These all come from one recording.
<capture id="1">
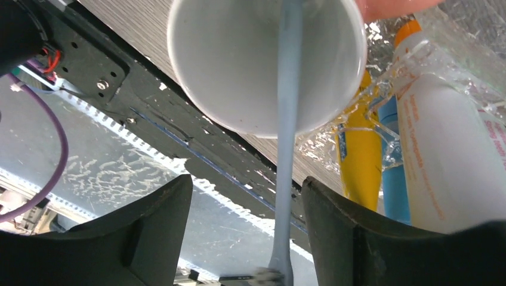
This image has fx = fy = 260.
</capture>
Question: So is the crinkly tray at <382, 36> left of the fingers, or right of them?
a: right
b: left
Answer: a: right

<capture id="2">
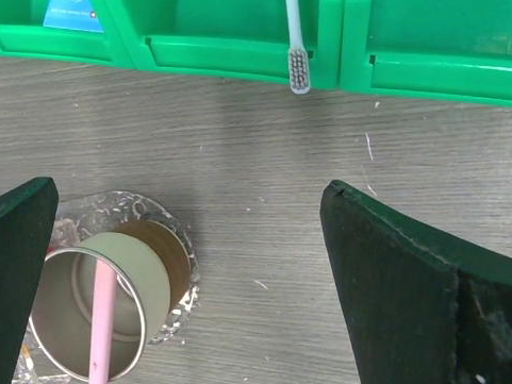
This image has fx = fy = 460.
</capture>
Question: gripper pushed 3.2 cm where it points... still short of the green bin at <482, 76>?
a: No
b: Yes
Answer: b: Yes

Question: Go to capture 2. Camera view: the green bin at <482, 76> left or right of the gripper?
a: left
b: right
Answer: b: right

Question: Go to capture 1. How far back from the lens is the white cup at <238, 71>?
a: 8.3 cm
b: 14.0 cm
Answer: b: 14.0 cm

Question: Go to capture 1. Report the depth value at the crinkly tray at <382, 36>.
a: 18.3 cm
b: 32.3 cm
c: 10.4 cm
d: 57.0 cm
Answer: a: 18.3 cm

